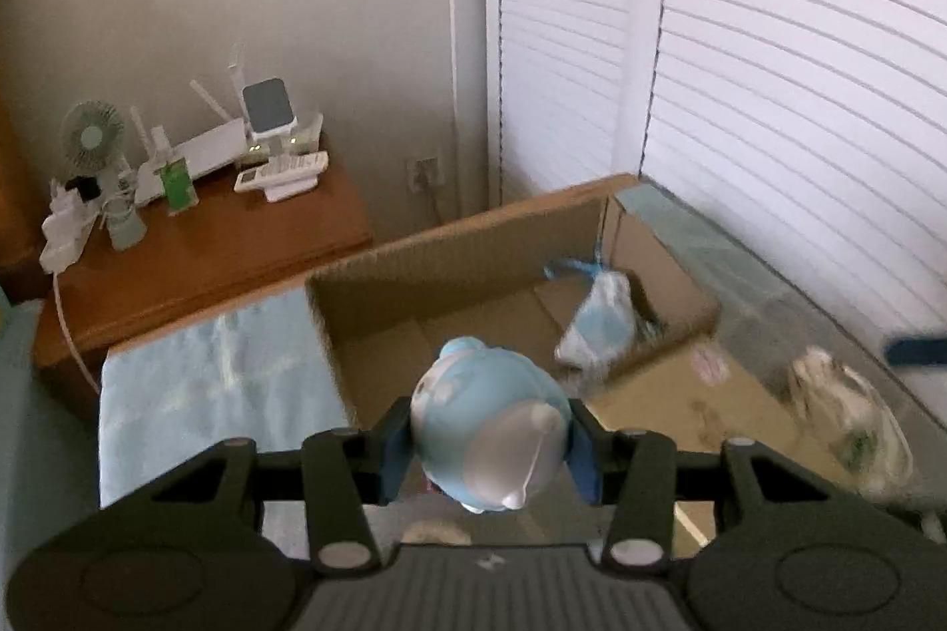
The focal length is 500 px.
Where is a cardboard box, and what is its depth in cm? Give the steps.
Location: (387, 305)
Edges: (333, 358), (672, 258)
Apparent span = √((672 - 333)² + (358 - 258)²) = 353 px
Physical span ≈ 24.0 cm
Depth = focal length × physical span / apparent span = 500 × 24.0 / 353 = 34.0 cm
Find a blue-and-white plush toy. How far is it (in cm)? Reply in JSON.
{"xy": [490, 419], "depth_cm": 11.7}
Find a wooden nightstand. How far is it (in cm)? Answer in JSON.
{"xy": [231, 245], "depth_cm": 54.0}
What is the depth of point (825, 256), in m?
0.360
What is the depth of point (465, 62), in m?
0.879
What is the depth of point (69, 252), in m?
0.511
